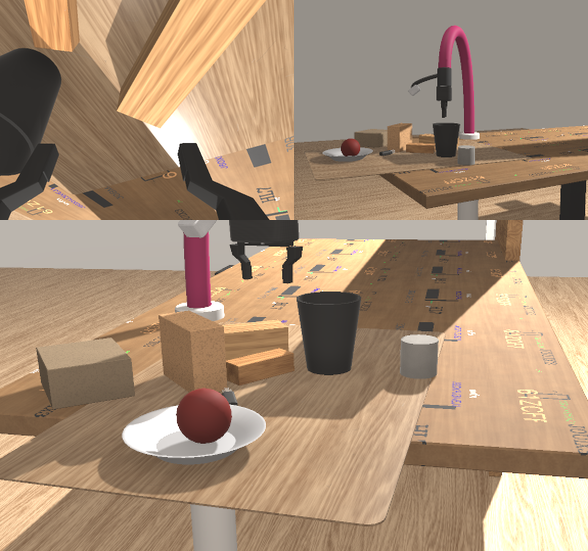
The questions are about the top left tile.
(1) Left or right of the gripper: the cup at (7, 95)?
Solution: left
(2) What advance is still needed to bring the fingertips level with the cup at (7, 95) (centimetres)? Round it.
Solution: 3
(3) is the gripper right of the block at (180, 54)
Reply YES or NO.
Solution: NO.
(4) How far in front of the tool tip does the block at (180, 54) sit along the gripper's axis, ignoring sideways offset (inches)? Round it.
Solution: 3
